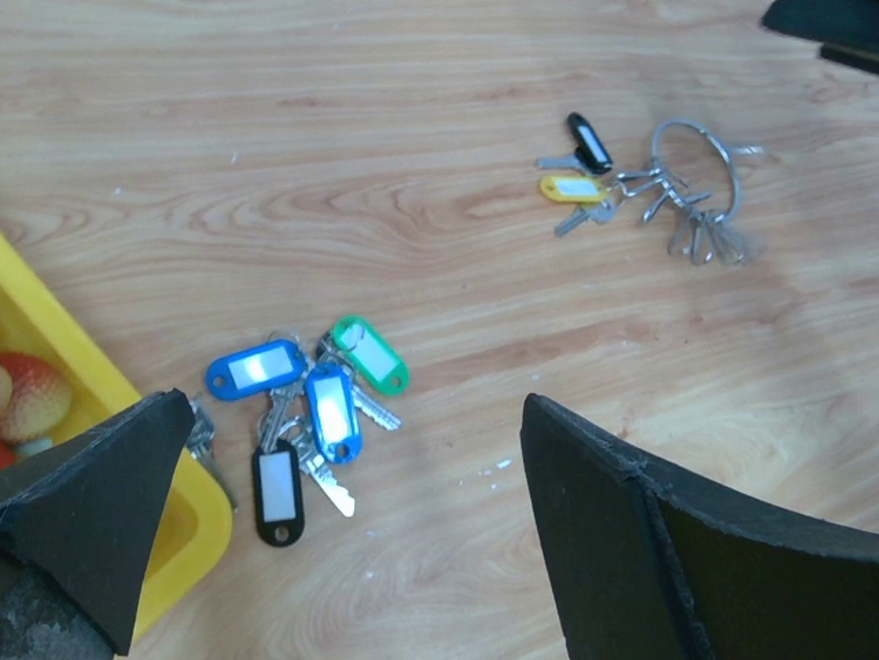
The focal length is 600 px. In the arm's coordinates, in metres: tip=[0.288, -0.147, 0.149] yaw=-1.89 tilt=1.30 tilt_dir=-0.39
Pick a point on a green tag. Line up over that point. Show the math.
Green tag: at (361, 344)
Spot straight below the gripper: (278, 485)
Gap right in the image ≈ 0.039 m
Gap up in the image ≈ 0.072 m
Image right, in the arm's axes = (cos(yaw), sin(yaw)) = (cos(-1.89), sin(-1.89)) = (-0.314, -0.949)
Image up, in the arm's axes = (-sin(yaw), cos(yaw)) = (0.949, -0.314)
Move = gap right × image right + gap up × image up = 0.039 × (-0.314, -0.949) + 0.072 × (0.949, -0.314) = (0.056, -0.060) m
New position = tip + move = (0.288, -0.147) + (0.056, -0.060) = (0.344, -0.207) m
Distance to move = √(0.056² + (-0.060)²) = 0.082 m
Lined up to begin with (within 0.02 m)? 0.082 ≥ 0.02, so no
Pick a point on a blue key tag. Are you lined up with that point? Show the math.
Blue key tag: at (264, 367)
Spot straight below the gripper: (278, 485)
Gap right in the image ≈ -0.010 m
Gap up in the image ≈ 0.055 m
Image right, in the arm's axes = (cos(yaw), sin(yaw)) = (cos(-1.89), sin(-1.89)) = (-0.314, -0.949)
Image up, in the arm's axes = (-sin(yaw), cos(yaw)) = (0.949, -0.314)
Move = gap right × image right + gap up × image up = -0.010 × (-0.314, -0.949) + 0.055 × (0.949, -0.314) = (0.055, -0.008) m
New position = tip + move = (0.288, -0.147) + (0.055, -0.008) = (0.343, -0.155) m
Distance to move = √(0.055² + (-0.008)²) = 0.056 m
Lined up (within 0.02 m)? 0.056 ≥ 0.02, so no
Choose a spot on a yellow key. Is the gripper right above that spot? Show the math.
Yellow key: at (567, 189)
Spot straight below the gripper: (278, 485)
Gap right in the image ≈ 0.175 m
Gap up in the image ≈ 0.194 m
Image right, in the arm's axes = (cos(yaw), sin(yaw)) = (cos(-1.89), sin(-1.89)) = (-0.314, -0.949)
Image up, in the arm's axes = (-sin(yaw), cos(yaw)) = (0.949, -0.314)
Move = gap right × image right + gap up × image up = 0.175 × (-0.314, -0.949) + 0.194 × (0.949, -0.314) = (0.129, -0.227) m
New position = tip + move = (0.288, -0.147) + (0.129, -0.227) = (0.417, -0.374) m
Distance to move = √(0.129² + (-0.227)²) = 0.261 m
Lined up (within 0.02 m)? 0.261 ≥ 0.02, so no
